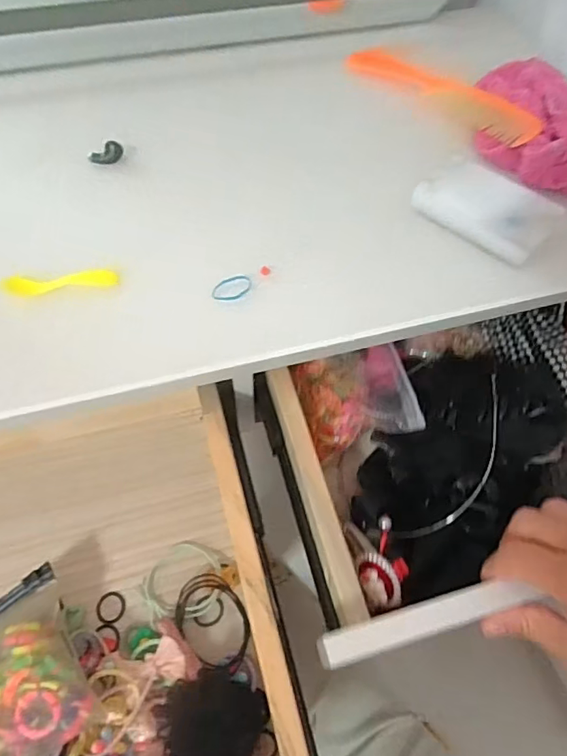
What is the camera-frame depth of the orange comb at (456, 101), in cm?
47.9
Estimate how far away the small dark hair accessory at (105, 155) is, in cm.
42.6
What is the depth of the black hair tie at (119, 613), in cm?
36.3
